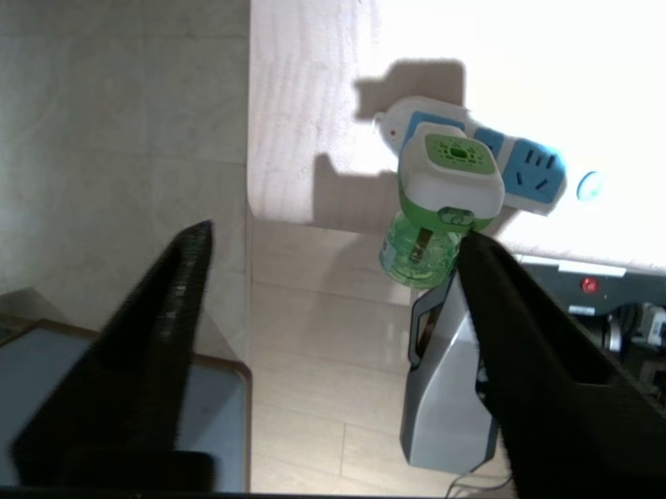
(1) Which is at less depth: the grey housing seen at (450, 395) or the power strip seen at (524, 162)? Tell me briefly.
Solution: The power strip, I think.
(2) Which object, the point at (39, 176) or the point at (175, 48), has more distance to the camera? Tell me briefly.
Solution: The point at (39, 176) lies farther out.
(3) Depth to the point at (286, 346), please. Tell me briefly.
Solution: I'd say 1.32 m.
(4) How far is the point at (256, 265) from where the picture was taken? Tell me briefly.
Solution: 1.27 m.
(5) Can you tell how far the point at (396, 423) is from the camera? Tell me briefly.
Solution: Looks like 1.31 m.
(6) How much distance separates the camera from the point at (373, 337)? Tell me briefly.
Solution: 1.25 m or so.
